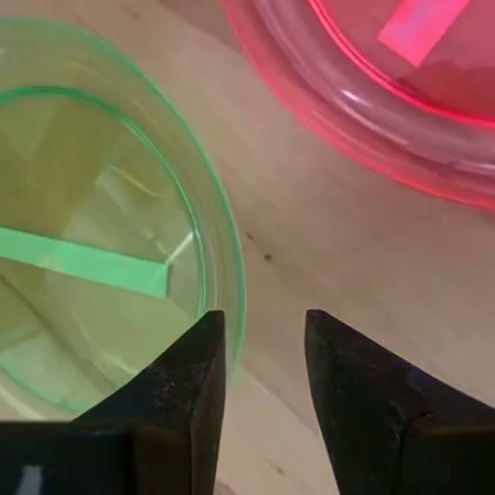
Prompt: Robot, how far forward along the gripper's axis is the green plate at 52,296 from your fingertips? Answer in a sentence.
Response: The approach depth from the fingertips to the green plate at 52,296 is about 5.7 centimetres.

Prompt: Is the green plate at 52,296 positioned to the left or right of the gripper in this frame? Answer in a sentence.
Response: To bring the tool in line with the green plate at 52,296, nudge it left.

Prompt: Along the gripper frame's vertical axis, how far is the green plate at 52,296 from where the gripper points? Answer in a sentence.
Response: In the gripper's own frame, the vertical correction needed to align with the green plate at 52,296 is 2.0 centimetres down.

